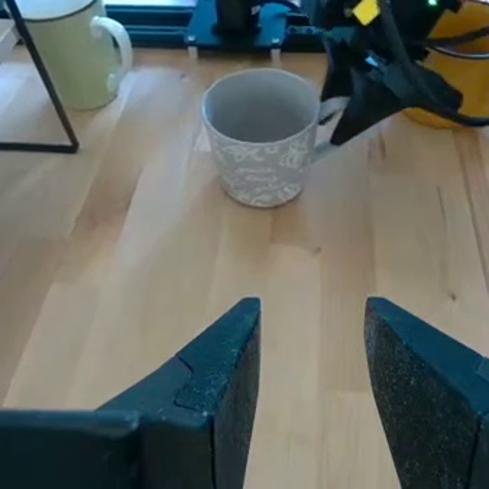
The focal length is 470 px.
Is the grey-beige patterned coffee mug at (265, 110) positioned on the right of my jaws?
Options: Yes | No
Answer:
No
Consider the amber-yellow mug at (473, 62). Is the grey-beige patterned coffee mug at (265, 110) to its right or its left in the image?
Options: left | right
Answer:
left
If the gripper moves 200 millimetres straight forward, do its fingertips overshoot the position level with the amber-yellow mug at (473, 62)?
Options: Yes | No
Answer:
No
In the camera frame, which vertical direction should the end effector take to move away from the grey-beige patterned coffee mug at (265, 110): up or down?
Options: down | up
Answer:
down
